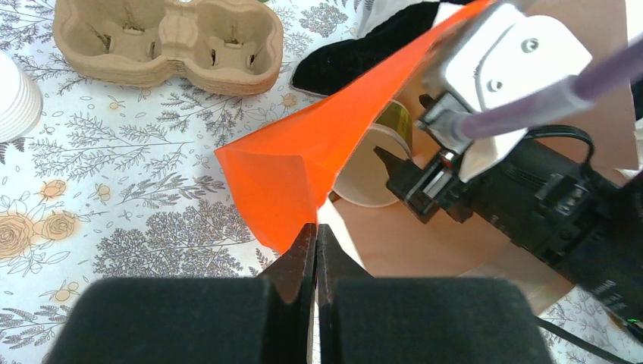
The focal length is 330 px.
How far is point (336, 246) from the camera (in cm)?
11.1
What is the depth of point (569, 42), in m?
0.135
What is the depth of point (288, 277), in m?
0.083
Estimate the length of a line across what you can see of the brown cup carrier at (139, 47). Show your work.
Real size: about 20.9 cm
Edges: (58, 47), (281, 47)
Apparent size = 281 - 58 = 223 px
